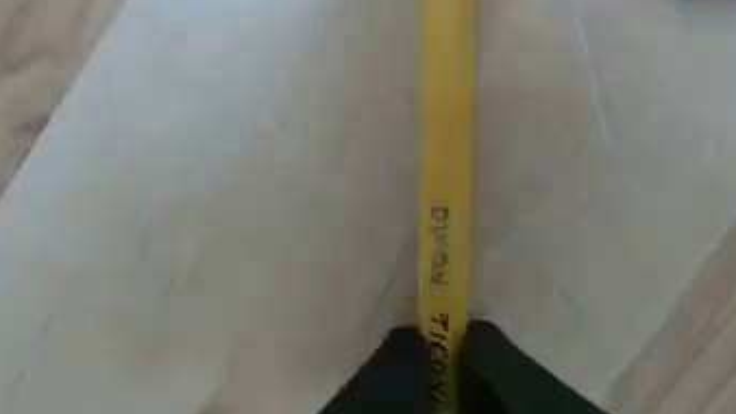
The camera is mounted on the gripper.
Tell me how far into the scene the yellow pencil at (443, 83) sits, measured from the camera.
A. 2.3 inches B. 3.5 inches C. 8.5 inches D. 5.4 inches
B
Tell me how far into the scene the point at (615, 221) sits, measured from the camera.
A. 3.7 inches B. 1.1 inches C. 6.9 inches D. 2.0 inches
A
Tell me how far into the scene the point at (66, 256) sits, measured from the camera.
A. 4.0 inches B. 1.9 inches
A
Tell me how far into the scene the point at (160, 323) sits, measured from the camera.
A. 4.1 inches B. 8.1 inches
A
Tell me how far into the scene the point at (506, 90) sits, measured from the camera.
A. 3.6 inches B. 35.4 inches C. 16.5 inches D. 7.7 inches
A
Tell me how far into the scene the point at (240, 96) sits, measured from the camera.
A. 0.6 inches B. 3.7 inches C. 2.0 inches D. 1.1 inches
B
